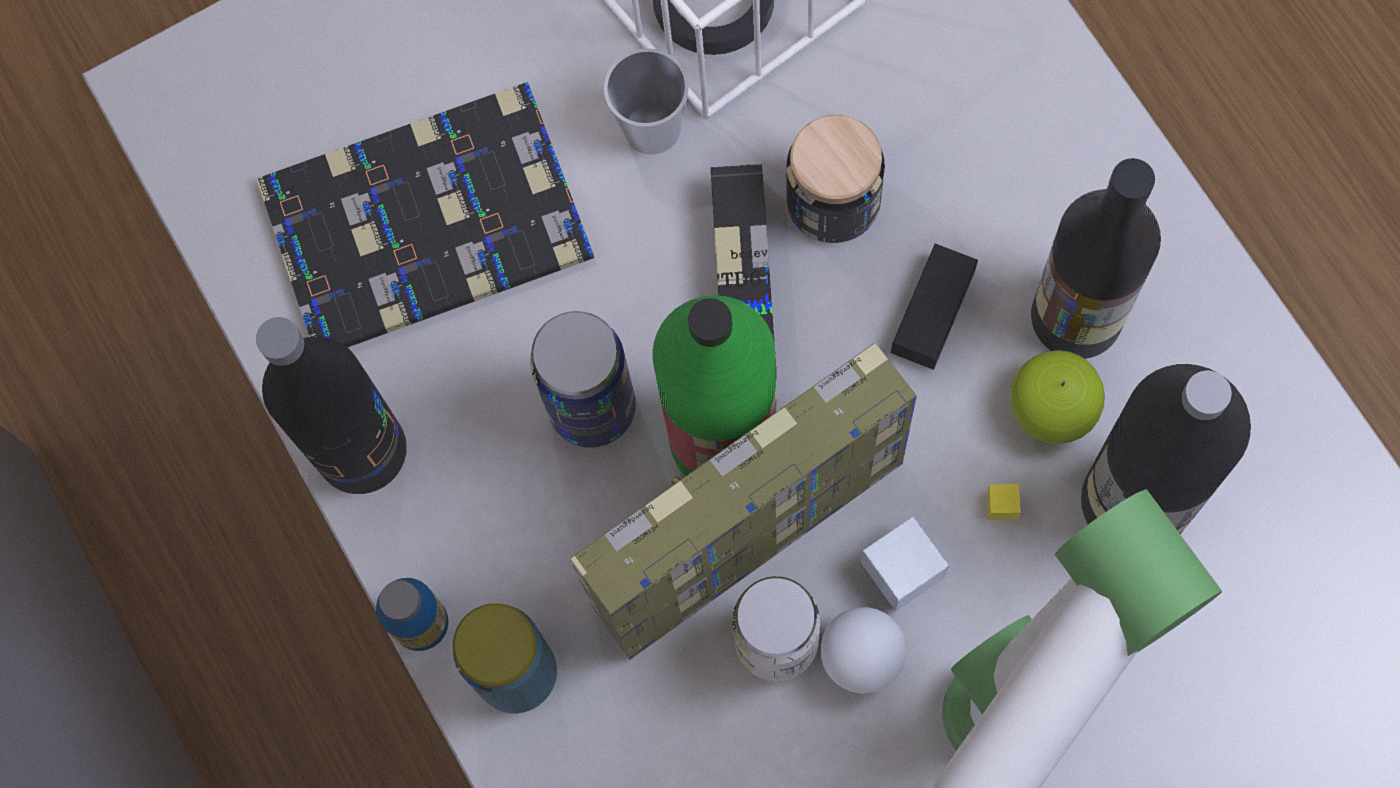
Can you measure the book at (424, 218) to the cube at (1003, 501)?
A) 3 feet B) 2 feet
B)
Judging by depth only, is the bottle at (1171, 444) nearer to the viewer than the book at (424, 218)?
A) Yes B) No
A)
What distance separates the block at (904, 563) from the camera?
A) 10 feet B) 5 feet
B)
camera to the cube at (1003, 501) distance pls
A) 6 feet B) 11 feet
A)
